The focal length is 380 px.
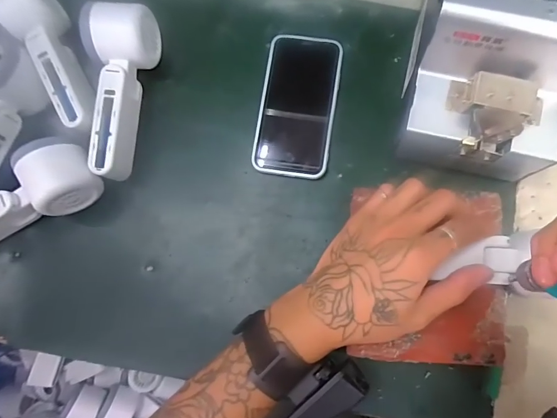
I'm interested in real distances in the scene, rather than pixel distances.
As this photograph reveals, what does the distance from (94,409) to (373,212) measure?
634mm

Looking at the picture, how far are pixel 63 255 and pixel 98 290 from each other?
0.05m

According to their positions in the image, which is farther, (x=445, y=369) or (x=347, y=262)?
(x=445, y=369)

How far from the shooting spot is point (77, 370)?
70.6 centimetres

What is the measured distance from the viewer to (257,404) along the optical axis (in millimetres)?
274

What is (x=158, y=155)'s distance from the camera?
0.41 meters

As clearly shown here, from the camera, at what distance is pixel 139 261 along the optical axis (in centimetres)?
38.4

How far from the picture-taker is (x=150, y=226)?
1.278ft

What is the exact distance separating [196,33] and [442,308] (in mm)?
357

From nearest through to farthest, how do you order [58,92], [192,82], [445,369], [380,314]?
1. [380,314]
2. [445,369]
3. [58,92]
4. [192,82]

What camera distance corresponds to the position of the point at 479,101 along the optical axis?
0.865ft

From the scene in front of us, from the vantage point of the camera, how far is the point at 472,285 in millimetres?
267

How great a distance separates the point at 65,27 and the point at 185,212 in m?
0.22

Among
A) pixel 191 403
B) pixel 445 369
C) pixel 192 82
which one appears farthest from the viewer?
pixel 192 82

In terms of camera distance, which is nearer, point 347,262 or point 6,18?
point 347,262

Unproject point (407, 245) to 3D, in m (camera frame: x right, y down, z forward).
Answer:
(0.090, 0.025, 0.253)

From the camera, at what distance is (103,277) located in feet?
1.26

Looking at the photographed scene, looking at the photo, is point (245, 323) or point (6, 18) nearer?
point (245, 323)

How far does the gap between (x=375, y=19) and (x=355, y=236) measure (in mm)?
244

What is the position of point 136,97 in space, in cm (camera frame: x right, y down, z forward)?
(-13.5, -10.9, 39.6)

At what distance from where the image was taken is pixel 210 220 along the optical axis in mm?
386

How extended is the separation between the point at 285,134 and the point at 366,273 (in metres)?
0.17

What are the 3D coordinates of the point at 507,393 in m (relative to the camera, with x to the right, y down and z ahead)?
(0.204, 0.165, 0.313)
